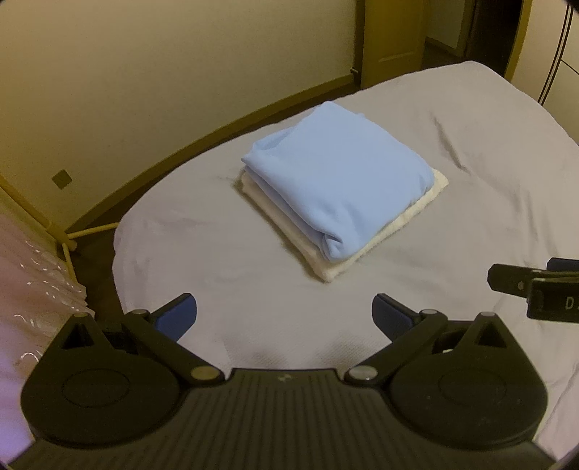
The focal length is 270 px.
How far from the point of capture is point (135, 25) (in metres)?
0.750

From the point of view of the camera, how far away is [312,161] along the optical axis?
0.399 metres

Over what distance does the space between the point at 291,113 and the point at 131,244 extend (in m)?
1.387

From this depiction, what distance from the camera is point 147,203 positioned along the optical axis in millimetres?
498

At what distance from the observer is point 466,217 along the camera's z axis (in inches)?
17.06

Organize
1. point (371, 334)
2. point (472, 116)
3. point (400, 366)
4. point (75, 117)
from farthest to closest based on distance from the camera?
point (75, 117)
point (472, 116)
point (371, 334)
point (400, 366)

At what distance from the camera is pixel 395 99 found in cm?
60.5

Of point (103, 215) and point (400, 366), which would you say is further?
point (103, 215)

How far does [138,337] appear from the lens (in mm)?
74

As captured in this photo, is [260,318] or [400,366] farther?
[260,318]

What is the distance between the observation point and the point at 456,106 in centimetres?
58.1

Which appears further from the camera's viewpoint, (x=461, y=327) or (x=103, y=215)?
(x=103, y=215)

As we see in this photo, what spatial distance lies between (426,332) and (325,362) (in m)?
0.303

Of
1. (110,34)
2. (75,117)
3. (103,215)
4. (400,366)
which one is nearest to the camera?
(400,366)

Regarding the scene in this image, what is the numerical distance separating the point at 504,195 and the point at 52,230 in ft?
5.404

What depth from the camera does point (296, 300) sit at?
38.8 cm

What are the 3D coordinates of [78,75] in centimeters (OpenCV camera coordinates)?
(-87.7, -68.4, 75.1)

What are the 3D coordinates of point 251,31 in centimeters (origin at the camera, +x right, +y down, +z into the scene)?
(-16.2, -101.9, 107.6)

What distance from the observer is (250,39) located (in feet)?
3.642

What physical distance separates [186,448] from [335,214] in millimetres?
335

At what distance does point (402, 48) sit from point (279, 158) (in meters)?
1.829

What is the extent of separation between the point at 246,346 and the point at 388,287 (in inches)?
9.08

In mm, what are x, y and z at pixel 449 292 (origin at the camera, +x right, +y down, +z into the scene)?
(271, 94, 378)
